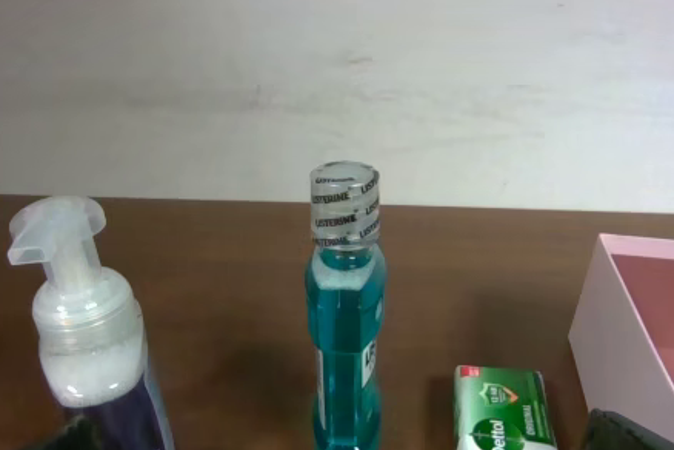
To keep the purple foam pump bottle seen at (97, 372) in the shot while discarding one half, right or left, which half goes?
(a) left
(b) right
b
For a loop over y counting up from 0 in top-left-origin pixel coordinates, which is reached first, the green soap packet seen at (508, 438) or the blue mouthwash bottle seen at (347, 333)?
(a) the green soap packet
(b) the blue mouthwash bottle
b
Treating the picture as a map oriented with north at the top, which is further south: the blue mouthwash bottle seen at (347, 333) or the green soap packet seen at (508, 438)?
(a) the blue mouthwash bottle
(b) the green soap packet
b
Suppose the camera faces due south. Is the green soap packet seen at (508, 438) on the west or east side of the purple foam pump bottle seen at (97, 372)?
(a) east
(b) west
b
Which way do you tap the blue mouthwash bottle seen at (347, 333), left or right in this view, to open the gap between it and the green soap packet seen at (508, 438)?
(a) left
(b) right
a
